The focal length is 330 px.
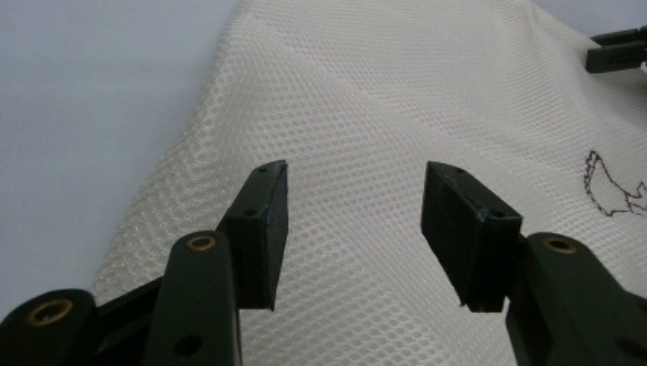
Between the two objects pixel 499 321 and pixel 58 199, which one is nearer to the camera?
pixel 58 199

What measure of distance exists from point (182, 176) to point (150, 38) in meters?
0.092

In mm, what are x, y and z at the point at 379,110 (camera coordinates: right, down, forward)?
(33, -44, 200)

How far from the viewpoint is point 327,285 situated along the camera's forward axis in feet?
0.488

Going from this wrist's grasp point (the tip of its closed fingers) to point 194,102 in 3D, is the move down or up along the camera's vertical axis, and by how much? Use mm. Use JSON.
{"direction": "up", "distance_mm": 43}

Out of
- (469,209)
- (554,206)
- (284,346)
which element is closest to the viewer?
(469,209)

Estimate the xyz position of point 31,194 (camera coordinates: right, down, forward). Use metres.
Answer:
(-0.116, 0.004, 0.130)

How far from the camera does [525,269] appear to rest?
0.225 feet

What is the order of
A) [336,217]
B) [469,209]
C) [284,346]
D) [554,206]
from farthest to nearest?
[554,206], [336,217], [284,346], [469,209]

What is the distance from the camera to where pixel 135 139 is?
150mm

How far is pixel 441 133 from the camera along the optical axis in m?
0.218

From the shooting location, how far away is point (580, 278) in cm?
6.0

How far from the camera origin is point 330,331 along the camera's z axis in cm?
14.0

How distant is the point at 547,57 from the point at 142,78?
32.5cm

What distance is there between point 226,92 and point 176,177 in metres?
0.056

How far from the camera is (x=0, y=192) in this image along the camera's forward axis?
0.127 m

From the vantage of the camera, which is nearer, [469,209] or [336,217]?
[469,209]

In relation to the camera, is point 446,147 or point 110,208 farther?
point 446,147

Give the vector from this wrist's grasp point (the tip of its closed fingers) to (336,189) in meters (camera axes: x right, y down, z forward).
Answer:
(-0.003, 0.001, 0.060)

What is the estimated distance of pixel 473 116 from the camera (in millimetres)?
238

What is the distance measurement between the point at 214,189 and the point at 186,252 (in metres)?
0.070

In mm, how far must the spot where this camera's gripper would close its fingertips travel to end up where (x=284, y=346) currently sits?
62

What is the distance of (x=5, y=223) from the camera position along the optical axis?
12.4 centimetres

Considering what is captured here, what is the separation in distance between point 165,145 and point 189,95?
31 mm

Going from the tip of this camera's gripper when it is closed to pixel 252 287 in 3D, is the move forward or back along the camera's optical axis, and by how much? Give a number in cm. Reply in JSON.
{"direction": "back", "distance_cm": 3.3}

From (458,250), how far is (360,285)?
7.9cm

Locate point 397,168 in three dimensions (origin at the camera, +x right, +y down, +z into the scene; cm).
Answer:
(4.2, -0.8, 18.7)
